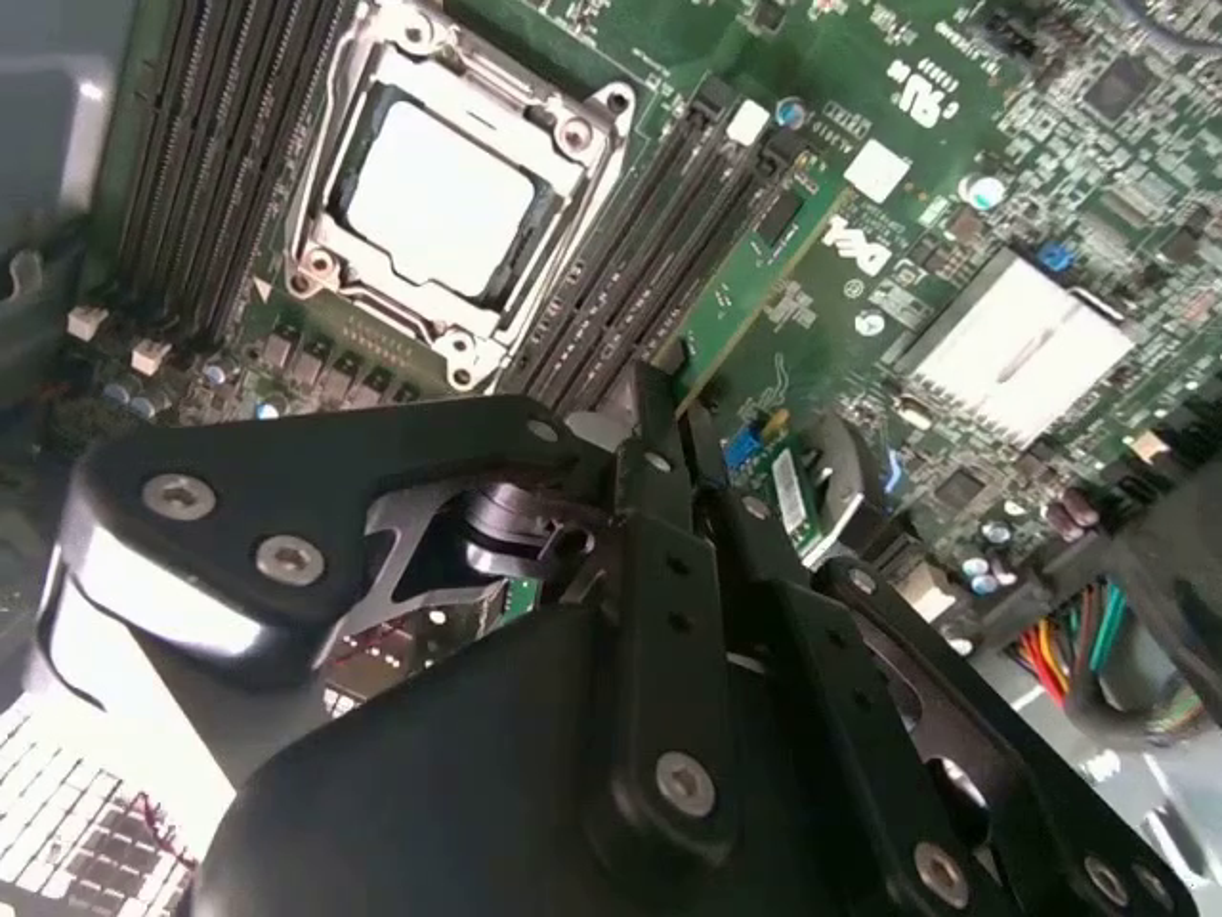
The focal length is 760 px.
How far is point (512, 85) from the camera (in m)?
0.191
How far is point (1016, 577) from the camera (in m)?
0.250
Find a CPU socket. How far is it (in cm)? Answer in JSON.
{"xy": [455, 182], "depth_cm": 20.3}
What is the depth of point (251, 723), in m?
0.070
